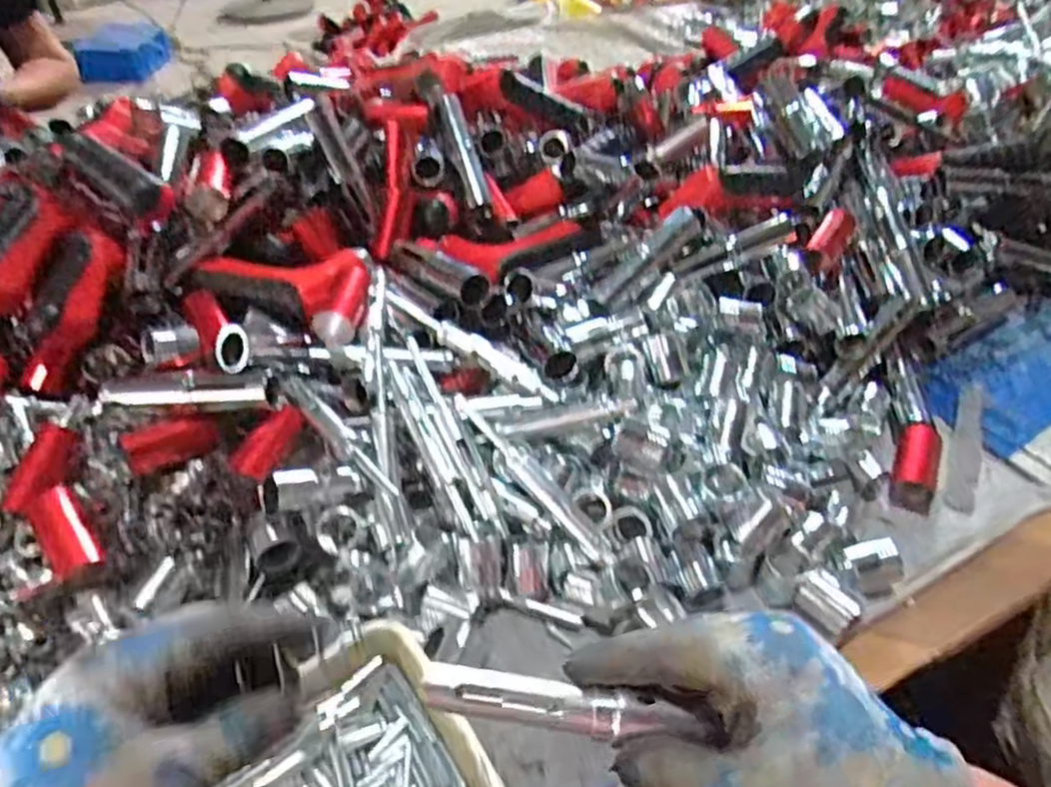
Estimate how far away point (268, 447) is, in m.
0.510
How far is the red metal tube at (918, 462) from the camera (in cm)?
54.2
